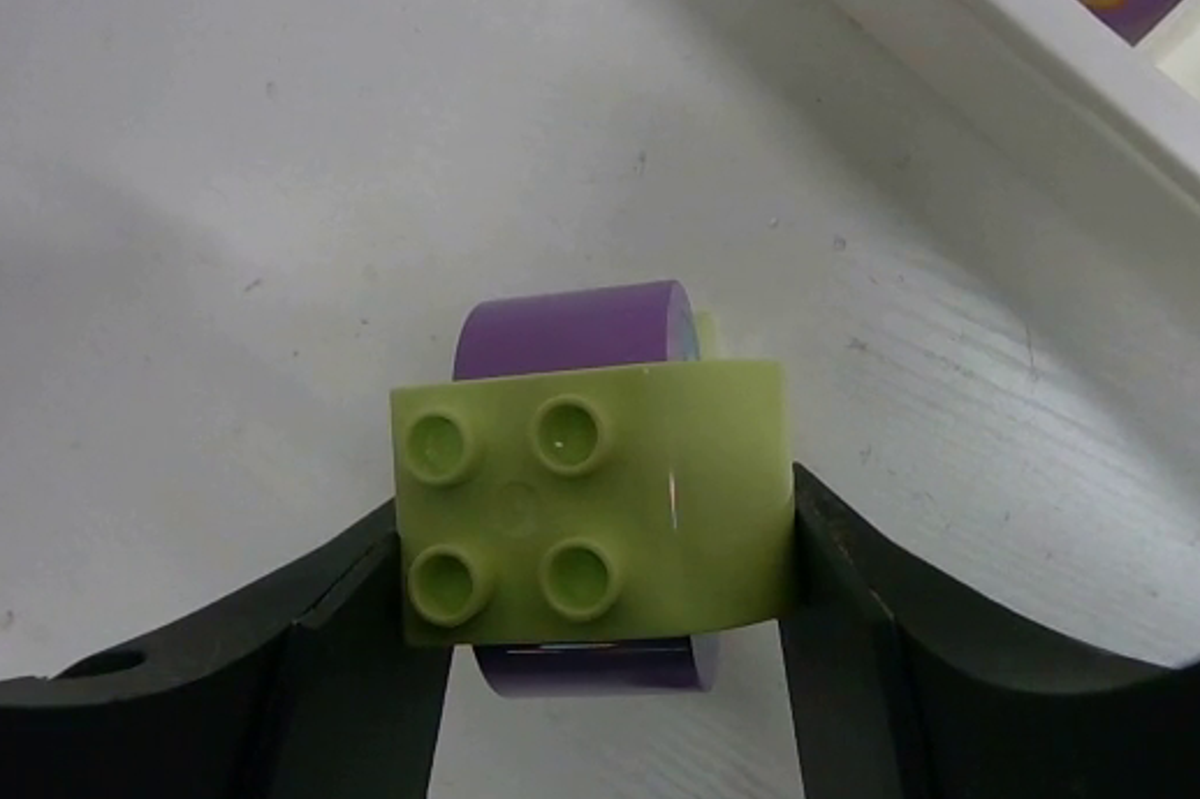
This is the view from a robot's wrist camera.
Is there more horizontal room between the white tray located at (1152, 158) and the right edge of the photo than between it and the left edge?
No
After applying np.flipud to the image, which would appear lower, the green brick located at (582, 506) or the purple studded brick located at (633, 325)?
The purple studded brick
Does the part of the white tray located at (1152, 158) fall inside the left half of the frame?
No
